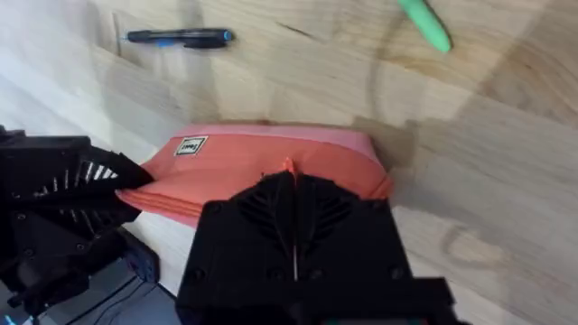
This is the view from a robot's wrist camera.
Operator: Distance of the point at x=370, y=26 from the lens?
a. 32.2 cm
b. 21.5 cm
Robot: b
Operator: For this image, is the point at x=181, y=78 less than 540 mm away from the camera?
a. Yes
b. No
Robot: a
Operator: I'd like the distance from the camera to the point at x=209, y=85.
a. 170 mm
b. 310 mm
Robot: b
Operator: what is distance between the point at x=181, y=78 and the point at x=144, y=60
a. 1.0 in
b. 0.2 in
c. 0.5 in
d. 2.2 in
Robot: d
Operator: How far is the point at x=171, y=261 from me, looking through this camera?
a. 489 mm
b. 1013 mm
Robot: a
